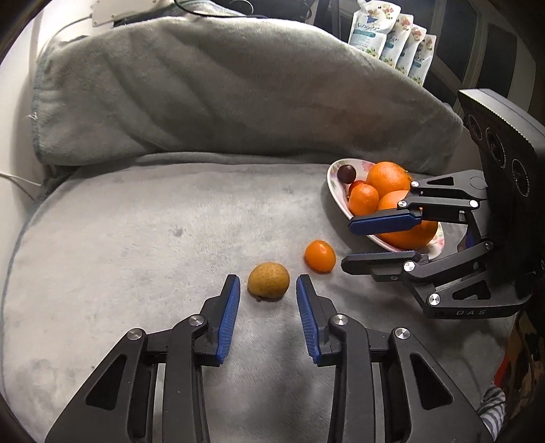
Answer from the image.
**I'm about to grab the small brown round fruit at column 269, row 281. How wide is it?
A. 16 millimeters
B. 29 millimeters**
B.

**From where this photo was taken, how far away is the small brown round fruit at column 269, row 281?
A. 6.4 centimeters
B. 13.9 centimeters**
B.

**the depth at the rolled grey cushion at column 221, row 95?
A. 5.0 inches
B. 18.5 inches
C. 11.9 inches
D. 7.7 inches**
D.

